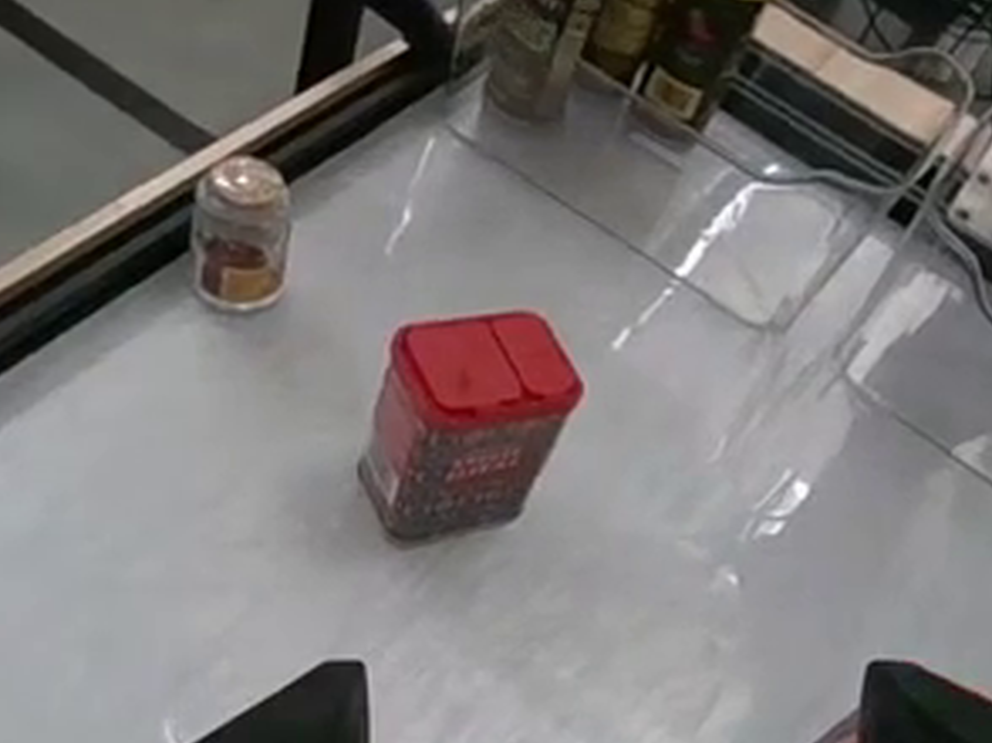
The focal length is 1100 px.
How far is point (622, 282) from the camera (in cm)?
57.7
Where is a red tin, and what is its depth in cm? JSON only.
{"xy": [474, 420], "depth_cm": 39.2}
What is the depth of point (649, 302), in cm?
57.3
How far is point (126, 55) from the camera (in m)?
1.915
